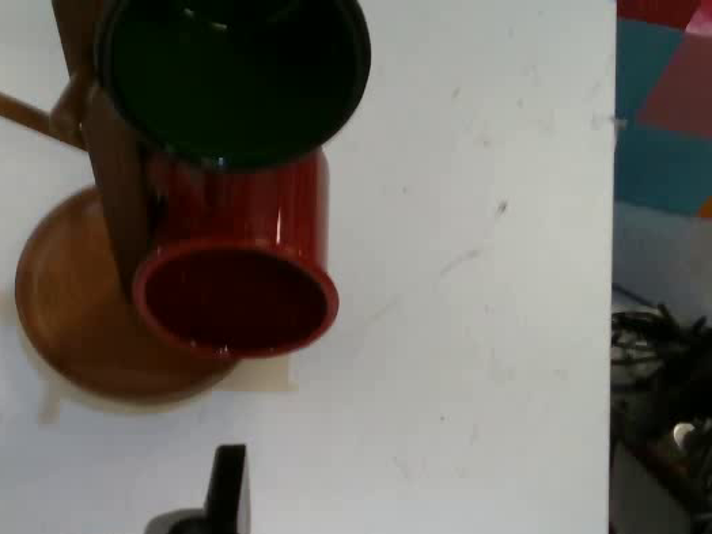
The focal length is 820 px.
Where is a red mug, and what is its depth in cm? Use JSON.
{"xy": [233, 284], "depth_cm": 44.8}
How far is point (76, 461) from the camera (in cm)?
45.0
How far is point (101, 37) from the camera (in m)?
0.26
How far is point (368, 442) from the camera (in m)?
0.46
